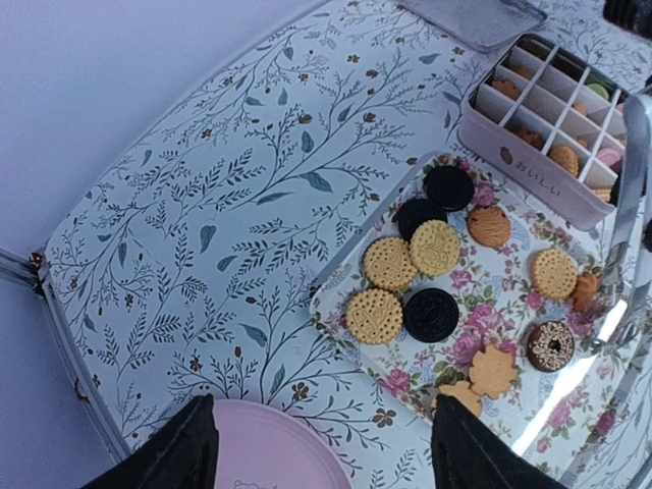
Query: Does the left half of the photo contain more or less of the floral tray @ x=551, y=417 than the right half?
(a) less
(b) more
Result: a
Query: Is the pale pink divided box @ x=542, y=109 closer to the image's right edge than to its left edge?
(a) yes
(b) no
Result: a
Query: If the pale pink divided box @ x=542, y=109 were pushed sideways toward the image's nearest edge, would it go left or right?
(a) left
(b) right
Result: b
